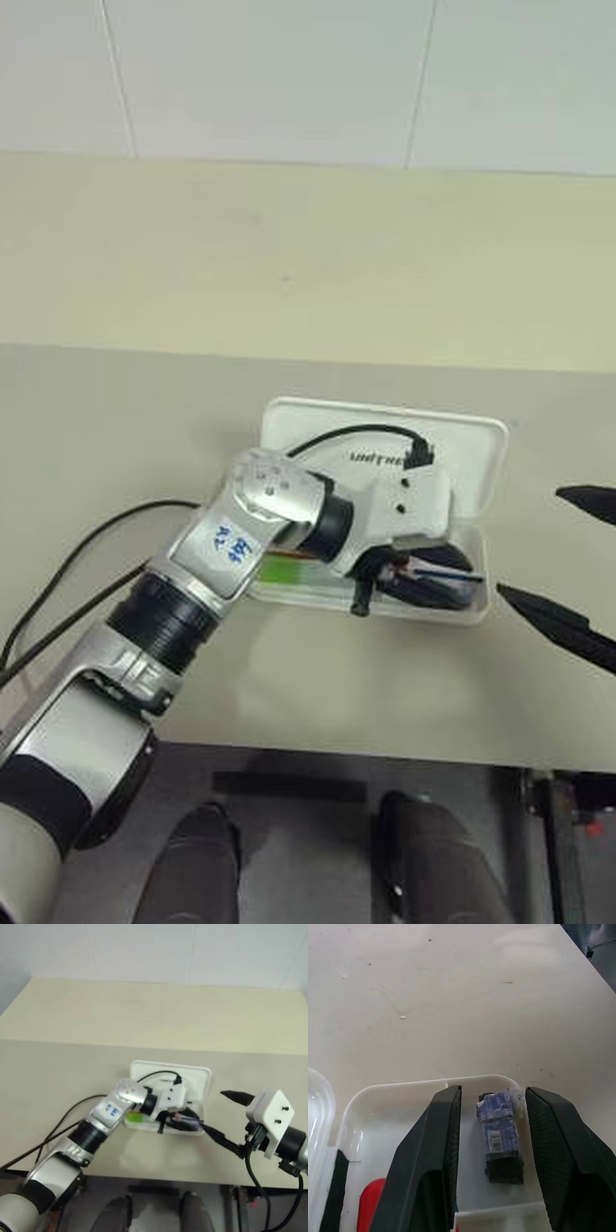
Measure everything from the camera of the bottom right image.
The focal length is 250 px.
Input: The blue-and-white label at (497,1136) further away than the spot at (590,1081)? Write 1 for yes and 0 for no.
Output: 0
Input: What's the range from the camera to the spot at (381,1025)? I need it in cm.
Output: 18.6 cm
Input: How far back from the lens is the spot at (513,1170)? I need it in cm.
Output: 10.8 cm
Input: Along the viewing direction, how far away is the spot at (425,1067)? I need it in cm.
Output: 15.7 cm
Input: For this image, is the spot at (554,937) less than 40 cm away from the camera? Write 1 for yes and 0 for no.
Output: 1
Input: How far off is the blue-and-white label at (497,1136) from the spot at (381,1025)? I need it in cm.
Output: 12.1 cm
